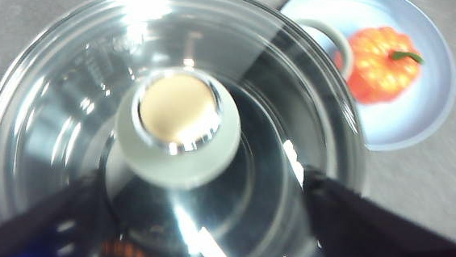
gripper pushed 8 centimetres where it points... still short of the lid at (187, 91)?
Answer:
no
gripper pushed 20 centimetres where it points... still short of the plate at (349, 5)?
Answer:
yes
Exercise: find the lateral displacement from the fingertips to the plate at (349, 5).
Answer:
Around 17.2 centimetres right.
